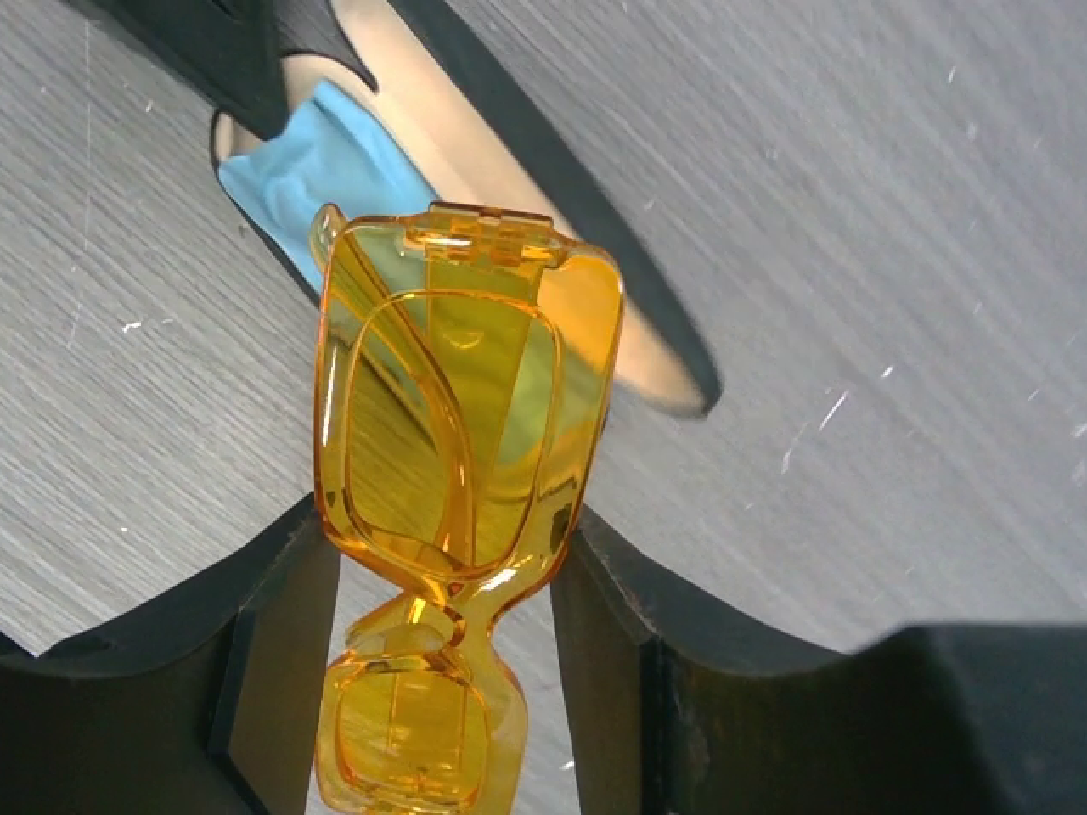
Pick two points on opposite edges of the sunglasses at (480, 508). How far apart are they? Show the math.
Physical size ≈ 4.5 cm
Opposite edges: (317, 509), (577, 508)
Size in the image = √((577 − 317)² + (509 − 508)²) = 260 px
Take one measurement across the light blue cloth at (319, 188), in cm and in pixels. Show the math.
Physical size ≈ 5.2 cm
Opposite edges: (265, 234), (386, 133)
Size in the image = √((386 − 265)² + (234 − 133)²) = 158 px
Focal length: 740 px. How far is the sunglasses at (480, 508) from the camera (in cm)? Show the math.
Depth = focal length × physical size / size in the image = 740 × 4.5 / 260 = 12.8 cm
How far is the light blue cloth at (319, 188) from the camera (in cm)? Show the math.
Depth = focal length × physical size / size in the image = 740 × 5.2 / 158 = 24.4 cm
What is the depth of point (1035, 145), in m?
0.27
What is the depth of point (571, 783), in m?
0.29
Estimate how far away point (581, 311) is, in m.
0.12
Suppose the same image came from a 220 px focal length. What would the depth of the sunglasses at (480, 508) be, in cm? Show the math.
Depth = focal length × physical size / size in the image = 220 × 4.5 / 260 = 3.8 cm
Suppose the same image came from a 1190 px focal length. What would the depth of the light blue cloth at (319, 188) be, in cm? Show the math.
Depth = focal length × physical size / size in the image = 1190 × 5.2 / 158 = 39.2 cm
